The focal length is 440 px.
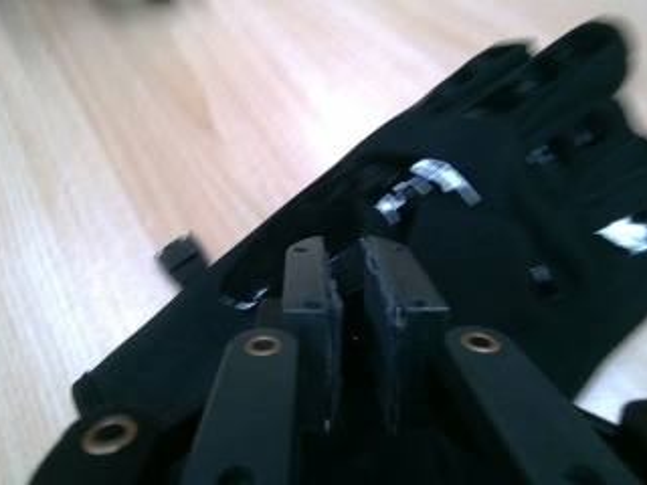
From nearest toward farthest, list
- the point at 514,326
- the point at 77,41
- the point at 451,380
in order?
the point at 451,380, the point at 514,326, the point at 77,41

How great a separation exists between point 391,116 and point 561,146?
0.060 meters

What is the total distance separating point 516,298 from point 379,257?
0.039 metres

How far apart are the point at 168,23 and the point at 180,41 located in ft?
0.053

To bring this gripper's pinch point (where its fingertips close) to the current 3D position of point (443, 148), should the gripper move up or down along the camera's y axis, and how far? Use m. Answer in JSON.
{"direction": "up", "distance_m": 0.035}

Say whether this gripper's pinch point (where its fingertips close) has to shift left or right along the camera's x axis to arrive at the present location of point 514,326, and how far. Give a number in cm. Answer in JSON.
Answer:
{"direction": "right", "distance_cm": 3.9}

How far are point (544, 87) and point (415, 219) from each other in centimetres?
7.3

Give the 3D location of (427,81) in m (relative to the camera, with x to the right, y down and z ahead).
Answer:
(0.041, -0.064, 0.177)

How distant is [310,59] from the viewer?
0.186 metres

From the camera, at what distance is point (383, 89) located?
0.176 metres

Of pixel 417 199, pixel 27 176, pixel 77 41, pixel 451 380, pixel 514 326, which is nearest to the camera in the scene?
pixel 451 380

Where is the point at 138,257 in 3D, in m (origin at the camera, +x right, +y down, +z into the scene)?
(-0.062, 0.005, 0.144)

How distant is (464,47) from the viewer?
18.6 cm

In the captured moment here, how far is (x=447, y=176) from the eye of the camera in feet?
0.420

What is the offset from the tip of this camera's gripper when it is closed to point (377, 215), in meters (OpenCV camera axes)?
(0.011, -0.014, 0.012)

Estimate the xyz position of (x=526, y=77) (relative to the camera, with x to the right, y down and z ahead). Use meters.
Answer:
(0.071, -0.057, 0.155)

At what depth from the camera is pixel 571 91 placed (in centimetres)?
14.9

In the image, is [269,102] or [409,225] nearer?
[409,225]

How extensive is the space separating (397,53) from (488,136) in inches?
2.85

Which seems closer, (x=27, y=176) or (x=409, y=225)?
(x=409, y=225)

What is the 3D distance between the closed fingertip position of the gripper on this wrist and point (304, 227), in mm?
23

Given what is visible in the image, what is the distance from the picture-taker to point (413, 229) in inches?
4.70

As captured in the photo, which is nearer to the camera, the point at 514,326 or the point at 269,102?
the point at 514,326

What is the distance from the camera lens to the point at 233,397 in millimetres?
56

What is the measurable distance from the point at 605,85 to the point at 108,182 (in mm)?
181

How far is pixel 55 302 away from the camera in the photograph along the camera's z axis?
5.40 inches

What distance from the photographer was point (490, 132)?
136 millimetres
